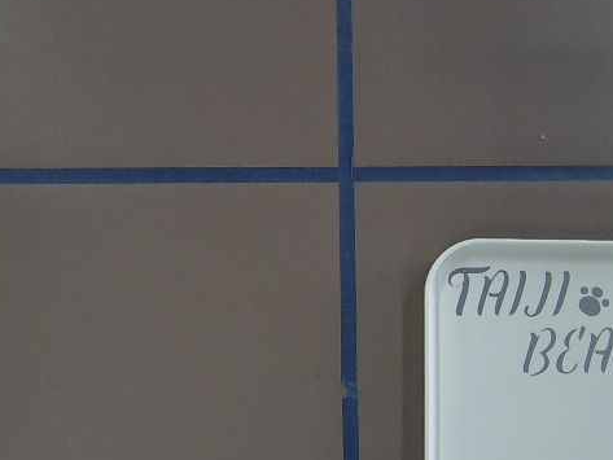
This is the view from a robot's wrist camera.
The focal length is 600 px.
- Q: distance between the surface at column 106, row 390 and the surface at column 134, row 373 in mm? Roughly is fine. Reply in plain English.
- Around 19 mm, point to point.
- Measure how far the surface at column 397, row 92 and the surface at column 485, row 447 are from each other. Answer in mm. Roughly is fine. Reply in plain English.
- roughly 231 mm
- Report the depth value at the surface at column 526, row 220. Answer in mm. Roughly is fine. Reply in plain English.
- Looks like 384 mm.
